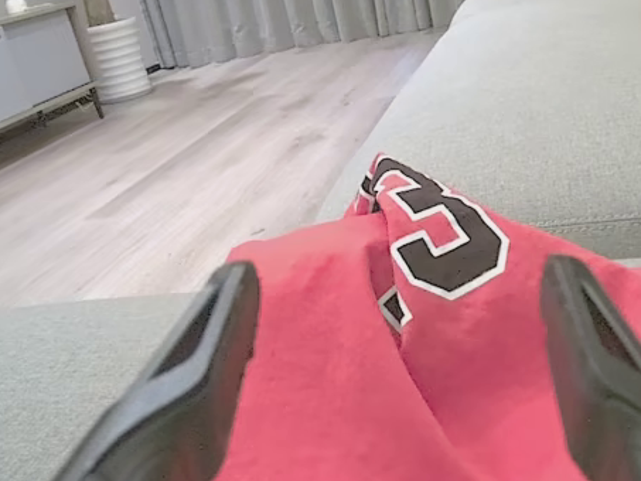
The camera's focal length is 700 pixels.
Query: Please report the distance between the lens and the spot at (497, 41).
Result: In camera coordinates, the spot at (497, 41) has a depth of 107.7 cm.
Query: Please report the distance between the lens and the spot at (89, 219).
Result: In camera coordinates, the spot at (89, 219) has a depth of 187.8 cm.
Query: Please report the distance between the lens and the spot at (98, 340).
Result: In camera coordinates, the spot at (98, 340) has a depth of 43.8 cm.
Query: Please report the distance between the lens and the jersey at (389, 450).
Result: In camera coordinates, the jersey at (389, 450) has a depth of 23.1 cm.
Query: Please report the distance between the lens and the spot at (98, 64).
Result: In camera coordinates, the spot at (98, 64) has a depth of 317.6 cm.
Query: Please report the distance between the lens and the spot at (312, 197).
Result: In camera coordinates, the spot at (312, 197) has a depth of 166.0 cm.
